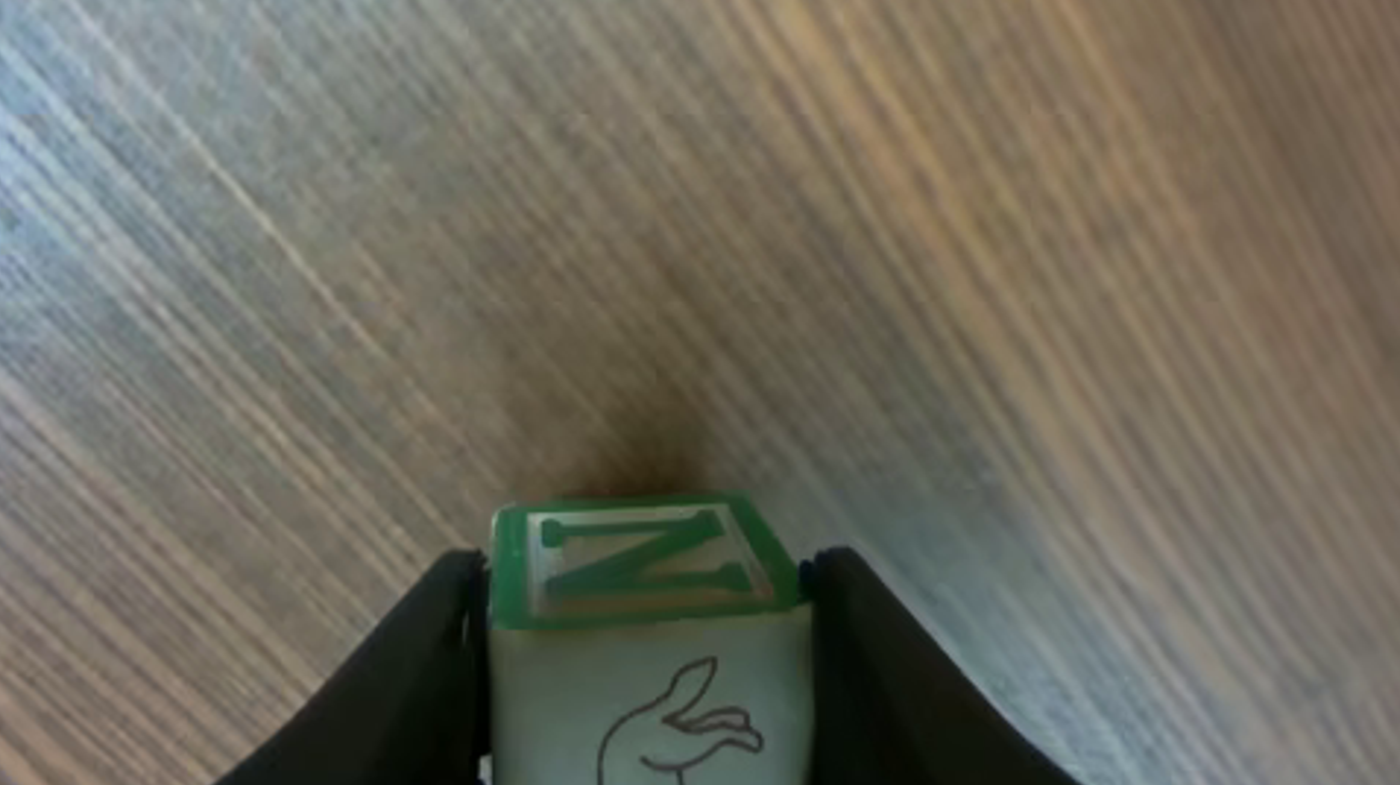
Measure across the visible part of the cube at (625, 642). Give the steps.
True size ~ 2.8 cm
Opposite edges: (490, 642), (809, 642)
Size in pixels = 809 - 490 = 319 px
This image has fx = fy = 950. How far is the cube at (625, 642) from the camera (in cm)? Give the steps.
Depth = focal length * true size / size in pixels = 950 * 2.8 / 319 = 8.3 cm
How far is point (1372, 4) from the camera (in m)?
0.115
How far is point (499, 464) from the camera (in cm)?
11.6
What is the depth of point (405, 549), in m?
0.117
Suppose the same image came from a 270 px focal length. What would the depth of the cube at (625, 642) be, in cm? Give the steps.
Depth = focal length * true size / size in pixels = 270 * 2.8 / 319 = 2.4 cm
